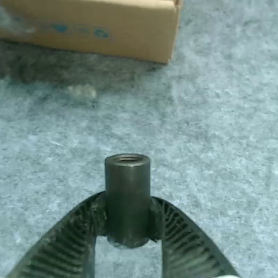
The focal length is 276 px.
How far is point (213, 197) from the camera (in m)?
0.157
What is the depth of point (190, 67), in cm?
17.0
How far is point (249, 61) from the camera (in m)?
0.170
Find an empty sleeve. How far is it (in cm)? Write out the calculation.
Position in the image: (127, 184)
Opposite edges: (126, 154), (129, 247)
Span in the image = sqrt((129 - 126)**2 + (247 - 154)**2) = 93 px
Physical span ~ 3.7 cm
Distance = focal length * physical span / span in the image = 276 * 3.7 / 93 = 11.0 cm
